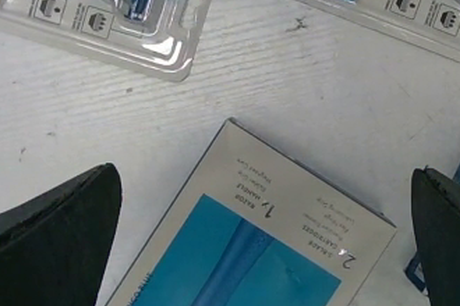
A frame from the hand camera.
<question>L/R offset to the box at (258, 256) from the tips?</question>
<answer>0.4 in left</answer>
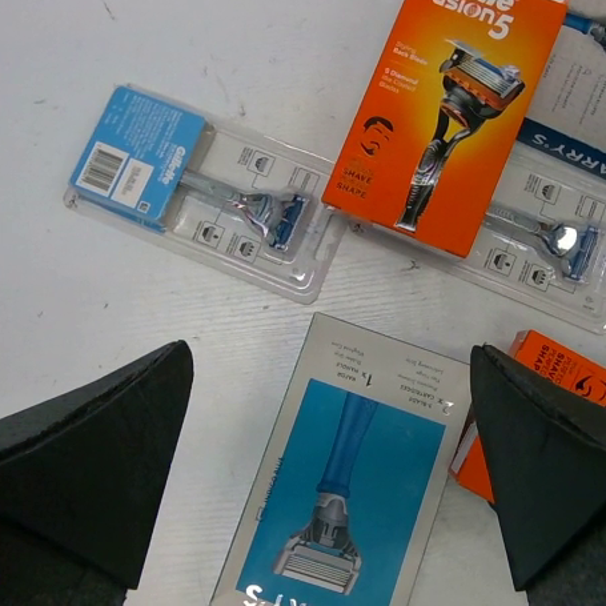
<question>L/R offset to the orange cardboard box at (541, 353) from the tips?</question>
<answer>4.5 in right</answer>
